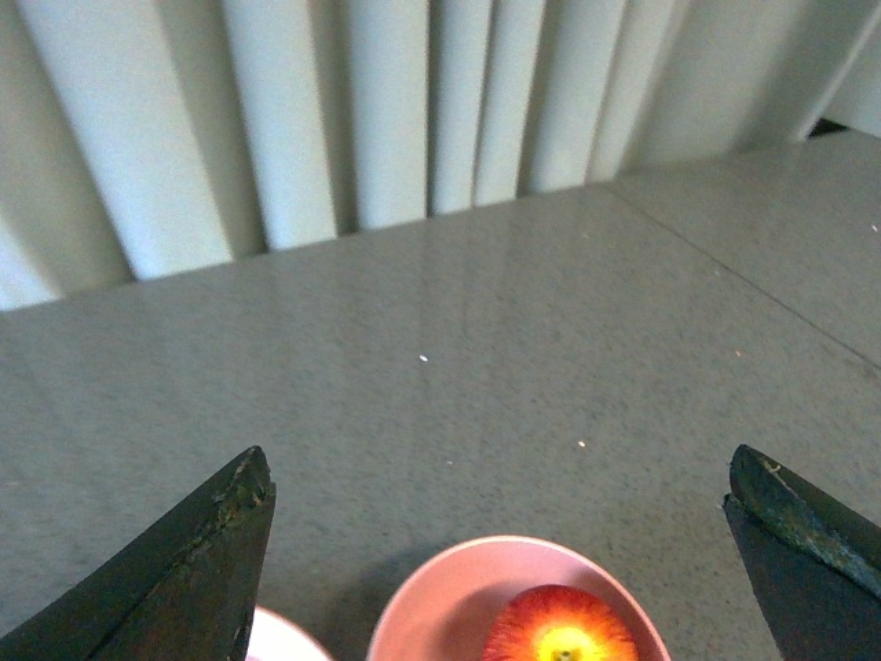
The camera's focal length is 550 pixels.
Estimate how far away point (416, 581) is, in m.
0.256
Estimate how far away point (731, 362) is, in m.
0.473
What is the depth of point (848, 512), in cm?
7.8
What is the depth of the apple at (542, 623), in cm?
23.7
